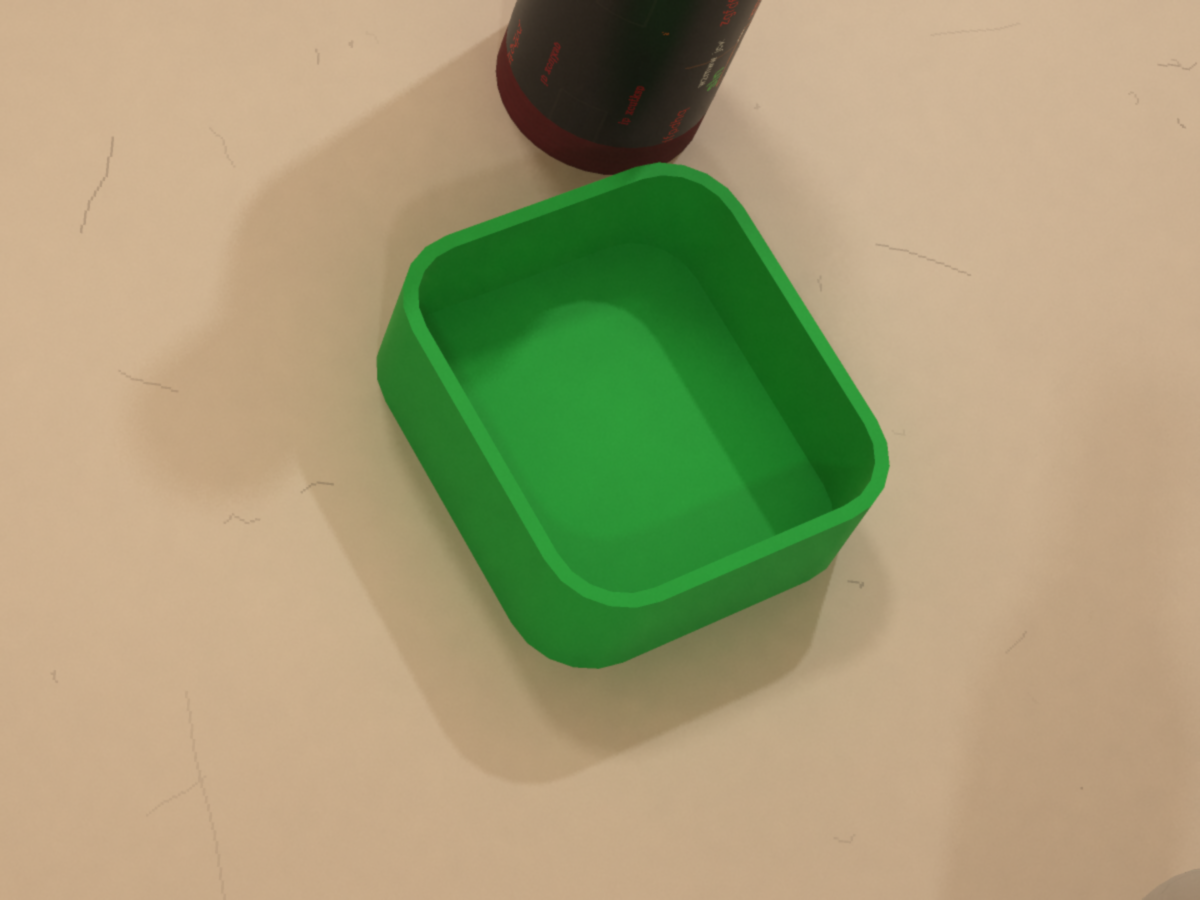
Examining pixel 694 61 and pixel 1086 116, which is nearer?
pixel 694 61

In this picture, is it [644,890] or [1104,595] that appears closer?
[644,890]

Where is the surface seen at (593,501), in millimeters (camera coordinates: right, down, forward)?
(-2, 14, 841)

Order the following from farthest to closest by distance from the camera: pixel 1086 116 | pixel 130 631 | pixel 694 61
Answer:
pixel 1086 116 → pixel 694 61 → pixel 130 631

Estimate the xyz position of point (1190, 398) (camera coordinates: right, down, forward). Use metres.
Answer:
(0.177, -0.015, 0.911)

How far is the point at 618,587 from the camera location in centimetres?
83.0

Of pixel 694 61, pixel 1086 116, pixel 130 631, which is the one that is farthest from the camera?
pixel 1086 116

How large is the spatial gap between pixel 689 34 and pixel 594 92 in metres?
0.04

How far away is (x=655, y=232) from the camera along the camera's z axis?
0.88m

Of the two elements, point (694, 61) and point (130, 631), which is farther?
point (694, 61)

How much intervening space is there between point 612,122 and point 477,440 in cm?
12.3

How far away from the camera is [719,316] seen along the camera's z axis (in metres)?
0.88

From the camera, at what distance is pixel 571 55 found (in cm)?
85.5

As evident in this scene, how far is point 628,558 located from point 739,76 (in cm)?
17.3

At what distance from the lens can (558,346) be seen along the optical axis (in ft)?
2.83

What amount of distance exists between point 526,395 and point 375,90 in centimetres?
10.8

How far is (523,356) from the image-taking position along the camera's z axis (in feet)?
2.81

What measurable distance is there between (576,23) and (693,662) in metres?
0.18

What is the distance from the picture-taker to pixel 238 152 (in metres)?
0.87

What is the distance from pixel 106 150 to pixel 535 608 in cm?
18.4

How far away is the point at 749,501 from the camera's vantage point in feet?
2.80

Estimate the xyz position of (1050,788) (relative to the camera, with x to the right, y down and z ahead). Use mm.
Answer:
(124, 93, 837)

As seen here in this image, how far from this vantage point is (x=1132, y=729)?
852mm
